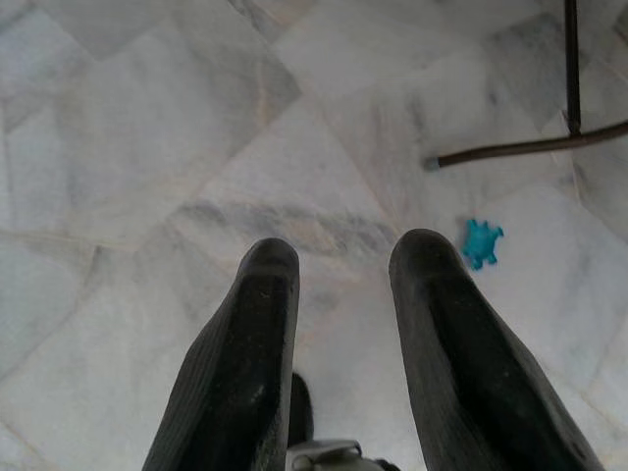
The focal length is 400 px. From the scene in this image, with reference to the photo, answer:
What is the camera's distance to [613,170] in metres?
0.805

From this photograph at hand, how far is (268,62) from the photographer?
79.2 cm

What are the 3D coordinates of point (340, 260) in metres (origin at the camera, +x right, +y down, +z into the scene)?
(0.037, 0.039, 0.689)

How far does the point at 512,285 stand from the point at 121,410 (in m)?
0.683

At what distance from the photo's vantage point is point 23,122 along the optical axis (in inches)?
28.44

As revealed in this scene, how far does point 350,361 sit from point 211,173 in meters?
0.408

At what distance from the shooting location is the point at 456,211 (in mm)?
728

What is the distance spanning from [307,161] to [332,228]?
0.443ft

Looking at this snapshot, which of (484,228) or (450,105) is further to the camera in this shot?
(450,105)

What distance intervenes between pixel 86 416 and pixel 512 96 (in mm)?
989

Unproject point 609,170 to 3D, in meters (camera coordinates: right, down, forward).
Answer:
(0.593, -0.140, 0.804)

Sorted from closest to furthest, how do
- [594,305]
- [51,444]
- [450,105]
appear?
[51,444] < [594,305] < [450,105]

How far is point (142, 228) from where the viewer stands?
678 mm

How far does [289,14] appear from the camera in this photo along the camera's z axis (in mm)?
835

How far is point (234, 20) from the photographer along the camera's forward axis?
32.20 inches

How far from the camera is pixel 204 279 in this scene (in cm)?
66.5

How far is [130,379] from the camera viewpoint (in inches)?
24.40

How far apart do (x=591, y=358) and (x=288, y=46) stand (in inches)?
32.25

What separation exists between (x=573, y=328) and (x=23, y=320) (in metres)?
0.930

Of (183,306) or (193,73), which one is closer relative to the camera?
(183,306)

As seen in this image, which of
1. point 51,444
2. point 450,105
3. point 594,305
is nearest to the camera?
point 51,444

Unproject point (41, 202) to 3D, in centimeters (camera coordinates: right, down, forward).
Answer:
(-48.2, -6.2, 67.9)
